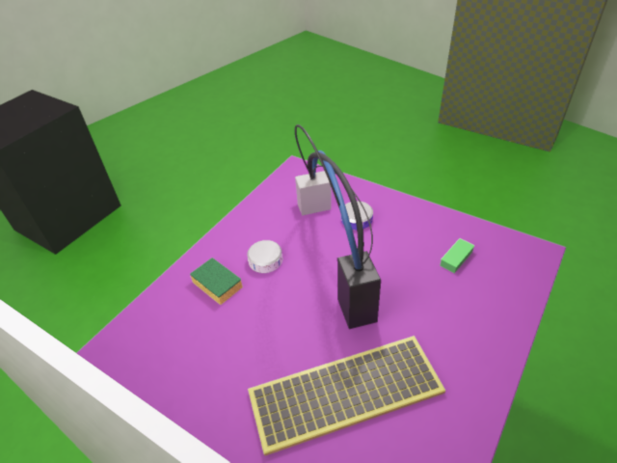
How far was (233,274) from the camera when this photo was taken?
1112mm

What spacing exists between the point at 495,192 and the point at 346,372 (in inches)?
74.76

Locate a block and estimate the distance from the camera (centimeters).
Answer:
[457, 256], 113.1 centimeters

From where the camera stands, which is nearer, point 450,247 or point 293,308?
point 293,308

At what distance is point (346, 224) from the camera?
880 mm

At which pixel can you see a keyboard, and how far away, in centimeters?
(342, 394), 90.1 centimeters

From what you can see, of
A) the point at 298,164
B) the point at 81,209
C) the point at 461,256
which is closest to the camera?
the point at 461,256

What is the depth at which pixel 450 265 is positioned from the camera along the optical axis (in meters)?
1.116

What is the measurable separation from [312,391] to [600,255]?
1.843 m

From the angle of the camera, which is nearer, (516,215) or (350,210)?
(350,210)

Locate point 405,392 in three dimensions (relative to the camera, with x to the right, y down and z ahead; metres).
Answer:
(0.184, 0.305, 0.898)

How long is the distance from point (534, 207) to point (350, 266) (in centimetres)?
182.2

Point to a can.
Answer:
(265,257)

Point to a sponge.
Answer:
(216, 281)

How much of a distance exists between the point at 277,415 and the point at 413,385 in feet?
0.868

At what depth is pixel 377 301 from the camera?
3.210 feet

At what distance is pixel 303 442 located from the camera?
2.798 feet

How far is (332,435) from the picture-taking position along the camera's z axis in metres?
0.863

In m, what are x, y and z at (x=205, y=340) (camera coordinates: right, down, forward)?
(-0.222, 0.235, 1.024)

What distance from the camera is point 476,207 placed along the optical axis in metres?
2.441

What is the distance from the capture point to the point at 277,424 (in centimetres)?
86.5
